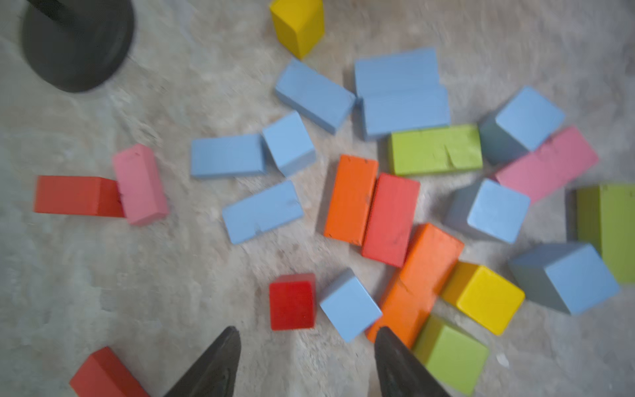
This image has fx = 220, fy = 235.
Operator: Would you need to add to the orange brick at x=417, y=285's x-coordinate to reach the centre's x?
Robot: no
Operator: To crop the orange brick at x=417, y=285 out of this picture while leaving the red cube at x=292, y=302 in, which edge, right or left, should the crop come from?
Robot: right
